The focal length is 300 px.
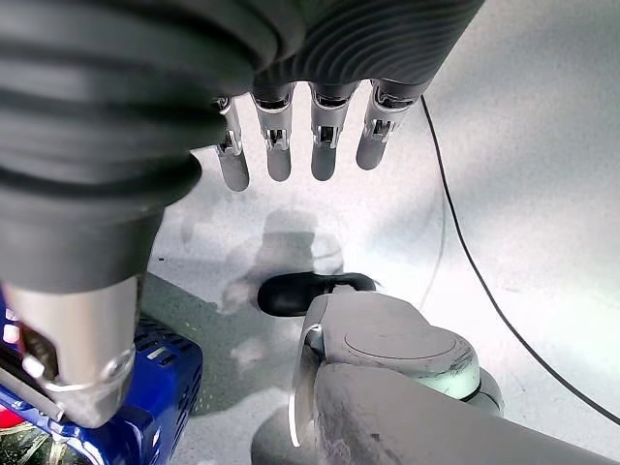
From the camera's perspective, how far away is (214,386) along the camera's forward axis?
1.678ft

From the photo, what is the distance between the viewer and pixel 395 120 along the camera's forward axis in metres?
0.145

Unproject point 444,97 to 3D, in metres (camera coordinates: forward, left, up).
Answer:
(0.485, -0.234, 0.234)

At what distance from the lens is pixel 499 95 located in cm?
48.6

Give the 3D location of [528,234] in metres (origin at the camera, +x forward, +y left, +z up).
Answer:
(0.497, -0.376, 0.018)

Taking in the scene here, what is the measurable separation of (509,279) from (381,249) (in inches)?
8.35

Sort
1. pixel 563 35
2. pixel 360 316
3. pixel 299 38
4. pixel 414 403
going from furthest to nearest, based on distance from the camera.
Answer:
1. pixel 563 35
2. pixel 360 316
3. pixel 414 403
4. pixel 299 38

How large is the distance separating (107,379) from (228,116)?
10.2cm

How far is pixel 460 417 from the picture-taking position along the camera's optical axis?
0.120m

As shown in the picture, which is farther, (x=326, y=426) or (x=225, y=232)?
(x=225, y=232)

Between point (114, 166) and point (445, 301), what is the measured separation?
1.786ft

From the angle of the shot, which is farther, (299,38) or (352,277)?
(352,277)

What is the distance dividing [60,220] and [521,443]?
0.465 ft

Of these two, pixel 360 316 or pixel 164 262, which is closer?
pixel 360 316

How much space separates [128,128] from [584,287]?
2.231 ft

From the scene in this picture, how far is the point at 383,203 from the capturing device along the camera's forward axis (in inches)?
19.64

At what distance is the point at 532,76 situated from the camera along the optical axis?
0.486m

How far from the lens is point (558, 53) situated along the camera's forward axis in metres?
0.485

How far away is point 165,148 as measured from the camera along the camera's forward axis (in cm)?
4.8

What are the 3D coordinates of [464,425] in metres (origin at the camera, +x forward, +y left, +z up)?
(0.114, -0.063, -0.066)

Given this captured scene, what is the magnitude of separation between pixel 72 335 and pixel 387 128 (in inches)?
5.78

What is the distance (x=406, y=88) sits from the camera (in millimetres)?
107

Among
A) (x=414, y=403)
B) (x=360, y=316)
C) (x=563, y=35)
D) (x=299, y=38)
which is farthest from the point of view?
(x=563, y=35)
